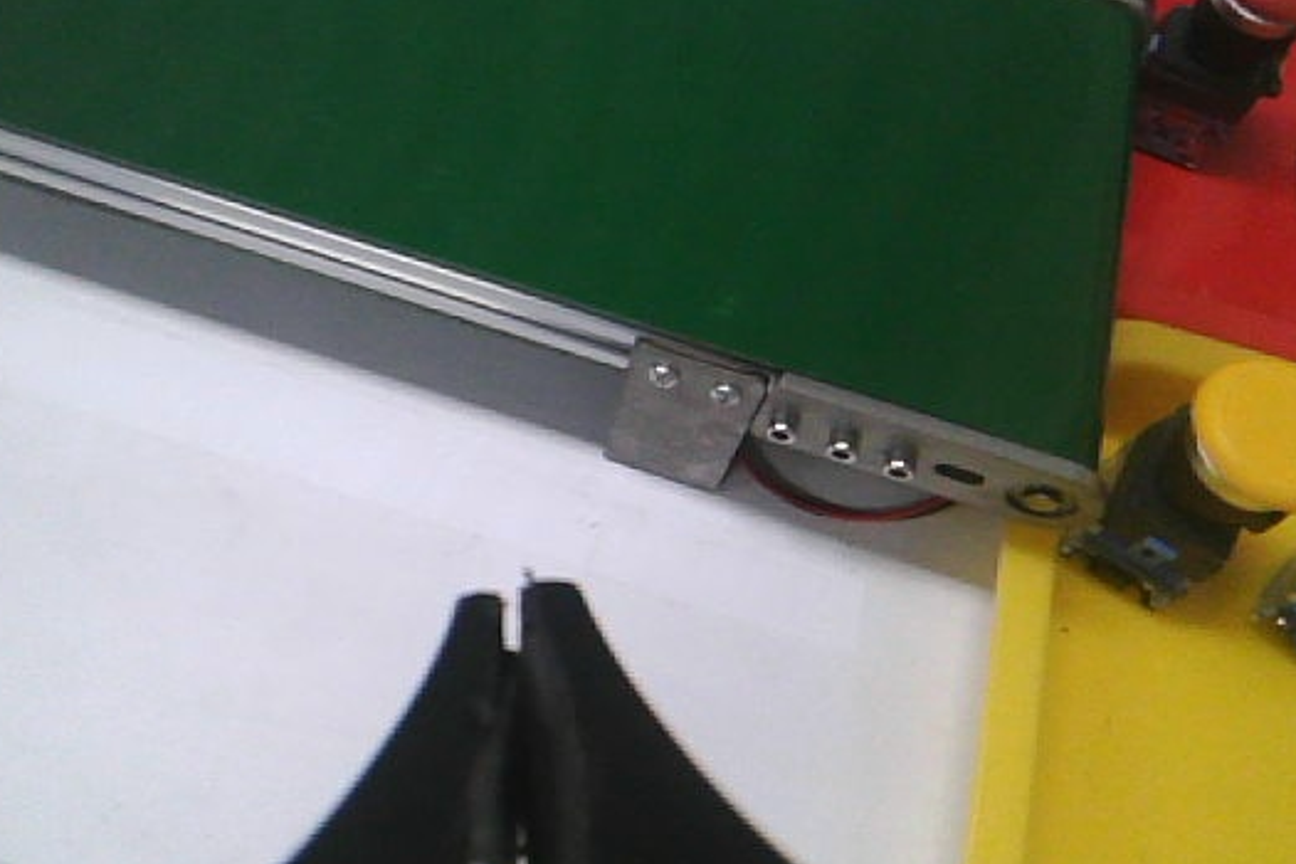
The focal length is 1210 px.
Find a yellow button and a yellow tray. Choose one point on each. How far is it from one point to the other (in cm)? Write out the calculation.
Yellow button: pixel (1247, 411), depth ≈ 28.0 cm
Yellow tray: pixel (1139, 818), depth ≈ 31.0 cm
Difference in the image plane ≈ 10.5 cm
Depth difference = 31.0 − 28.0 = 3.0 cm
Straight-line distance = √(difference in the image plane² + depth difference²) = √(10.5² + 3.0²) = 10.9 cm
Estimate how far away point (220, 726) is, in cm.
31.0
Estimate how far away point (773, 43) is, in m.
0.334
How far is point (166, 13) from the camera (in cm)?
32.8
